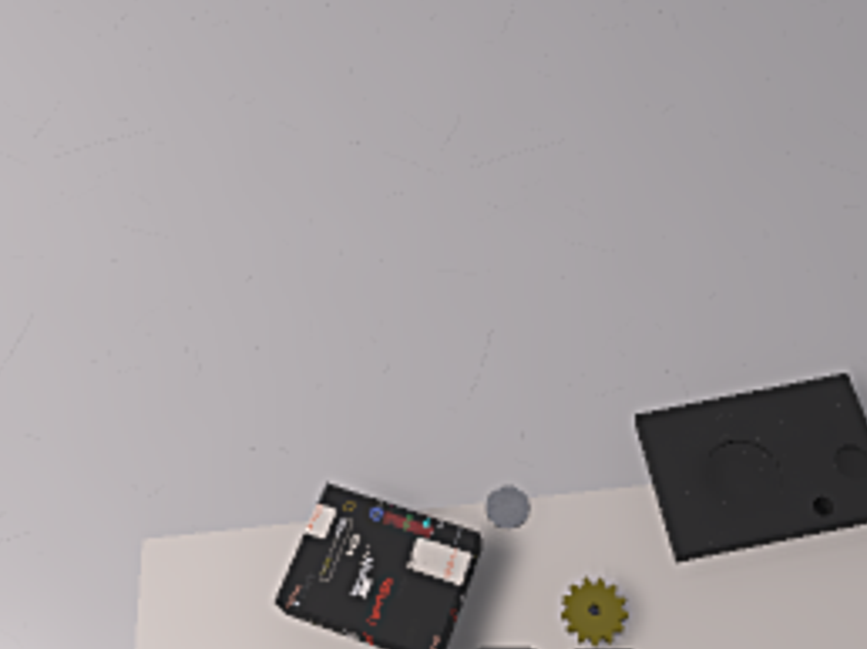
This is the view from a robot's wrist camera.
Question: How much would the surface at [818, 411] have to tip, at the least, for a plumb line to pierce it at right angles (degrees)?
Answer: ~0°

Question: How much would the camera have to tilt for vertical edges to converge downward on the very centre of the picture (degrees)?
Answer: ~30°

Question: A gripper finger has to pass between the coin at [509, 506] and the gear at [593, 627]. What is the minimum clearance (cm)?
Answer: ~4.2 centimeters

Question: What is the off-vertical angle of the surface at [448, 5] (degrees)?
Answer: ~90°

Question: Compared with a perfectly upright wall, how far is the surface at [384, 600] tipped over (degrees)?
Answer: ~90°

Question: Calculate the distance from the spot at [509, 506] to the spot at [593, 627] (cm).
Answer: ~7.7 centimeters

